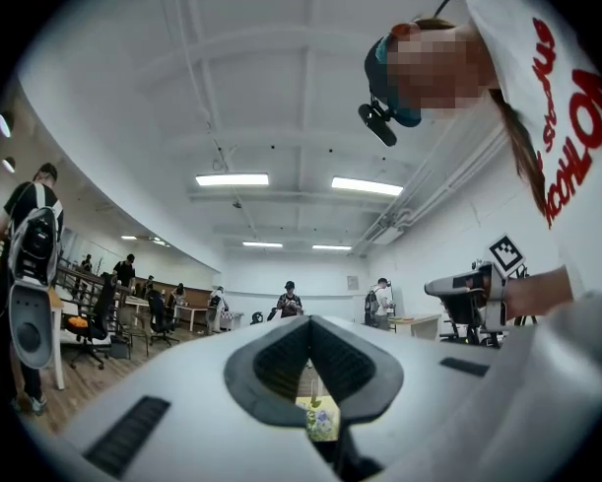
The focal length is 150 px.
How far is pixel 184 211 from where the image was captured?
10.217 feet

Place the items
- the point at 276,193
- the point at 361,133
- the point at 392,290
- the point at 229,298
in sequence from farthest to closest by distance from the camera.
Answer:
the point at 229,298 > the point at 392,290 > the point at 276,193 > the point at 361,133

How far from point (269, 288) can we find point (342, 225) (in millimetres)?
3296

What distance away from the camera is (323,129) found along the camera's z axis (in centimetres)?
209.6

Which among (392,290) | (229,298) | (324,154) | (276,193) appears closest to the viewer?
(324,154)

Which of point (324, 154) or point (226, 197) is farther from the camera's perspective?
point (226, 197)

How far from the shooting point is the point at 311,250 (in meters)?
5.430

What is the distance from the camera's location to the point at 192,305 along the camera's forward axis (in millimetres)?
4500

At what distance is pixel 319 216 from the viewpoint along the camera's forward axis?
4040 mm

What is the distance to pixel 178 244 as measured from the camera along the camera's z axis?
9.711ft

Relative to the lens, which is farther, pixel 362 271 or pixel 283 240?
pixel 362 271

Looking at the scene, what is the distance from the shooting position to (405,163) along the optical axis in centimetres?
245.6

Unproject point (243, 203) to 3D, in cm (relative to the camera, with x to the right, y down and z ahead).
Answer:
(-143.9, -94.5, 357.1)

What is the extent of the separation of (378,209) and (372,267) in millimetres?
2618

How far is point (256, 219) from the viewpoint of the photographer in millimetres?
4224

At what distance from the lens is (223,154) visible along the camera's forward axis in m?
2.454

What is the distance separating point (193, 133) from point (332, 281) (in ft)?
18.686

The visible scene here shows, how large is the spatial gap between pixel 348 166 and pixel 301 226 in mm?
2234

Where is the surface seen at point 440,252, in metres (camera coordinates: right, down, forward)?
(2.887, 0.232, 2.356)

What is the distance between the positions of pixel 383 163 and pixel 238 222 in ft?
13.524

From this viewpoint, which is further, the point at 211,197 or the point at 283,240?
the point at 283,240

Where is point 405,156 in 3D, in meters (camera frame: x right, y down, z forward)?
(2.025, -1.681, 2.307)

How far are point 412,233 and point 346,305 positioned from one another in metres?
3.384
